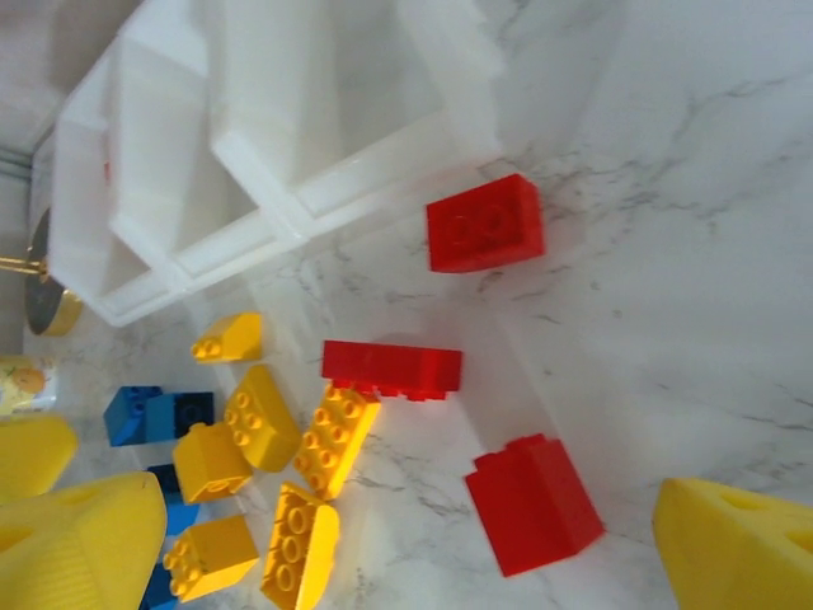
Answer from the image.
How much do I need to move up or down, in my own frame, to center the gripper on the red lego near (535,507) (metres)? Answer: 0.065 metres down.
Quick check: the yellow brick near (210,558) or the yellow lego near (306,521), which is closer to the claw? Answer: Closest is the yellow lego.
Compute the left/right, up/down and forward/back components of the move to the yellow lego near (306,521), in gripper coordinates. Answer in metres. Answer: In the end effector's own frame, reaching the yellow lego near (306,521) takes a move of 0.054 metres to the left, 0.137 metres down and 0.119 metres forward.
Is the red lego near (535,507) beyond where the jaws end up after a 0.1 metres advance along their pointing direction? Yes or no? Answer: No
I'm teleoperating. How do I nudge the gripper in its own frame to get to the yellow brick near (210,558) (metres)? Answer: It's 0.118 metres to the left, 0.185 metres down and 0.134 metres forward in the gripper's frame.
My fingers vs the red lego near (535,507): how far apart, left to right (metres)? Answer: 0.044 metres to the right, roughly.
